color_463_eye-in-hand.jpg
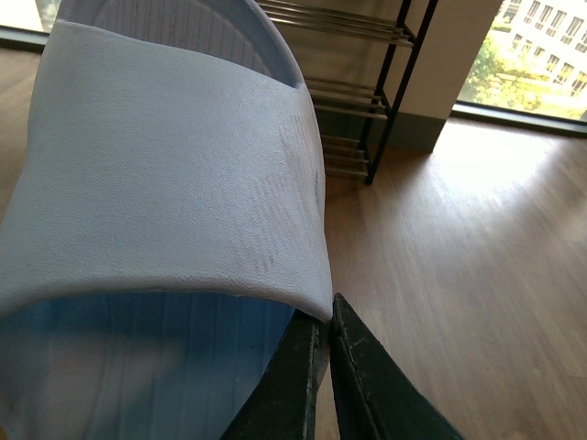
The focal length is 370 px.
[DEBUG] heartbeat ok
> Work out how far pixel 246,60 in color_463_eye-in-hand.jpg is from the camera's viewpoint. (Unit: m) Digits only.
0.12
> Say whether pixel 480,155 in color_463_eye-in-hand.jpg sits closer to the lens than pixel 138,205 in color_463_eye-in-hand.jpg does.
No
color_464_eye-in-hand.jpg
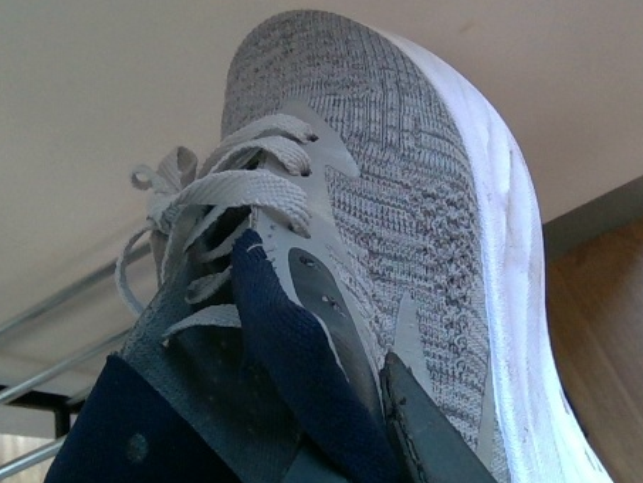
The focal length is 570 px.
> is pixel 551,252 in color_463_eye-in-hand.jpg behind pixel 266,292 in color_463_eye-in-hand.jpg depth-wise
Yes
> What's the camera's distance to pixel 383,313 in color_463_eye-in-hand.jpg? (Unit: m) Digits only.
0.66
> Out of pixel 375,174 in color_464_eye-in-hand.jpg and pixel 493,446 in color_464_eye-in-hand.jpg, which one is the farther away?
pixel 375,174 in color_464_eye-in-hand.jpg
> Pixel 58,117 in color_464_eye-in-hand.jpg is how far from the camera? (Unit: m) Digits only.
0.35
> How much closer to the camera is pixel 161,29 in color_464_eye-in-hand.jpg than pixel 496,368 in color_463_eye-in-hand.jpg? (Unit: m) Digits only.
0.29
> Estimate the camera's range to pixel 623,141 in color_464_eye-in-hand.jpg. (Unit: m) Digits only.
0.58
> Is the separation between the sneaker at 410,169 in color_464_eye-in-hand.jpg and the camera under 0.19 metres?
Yes
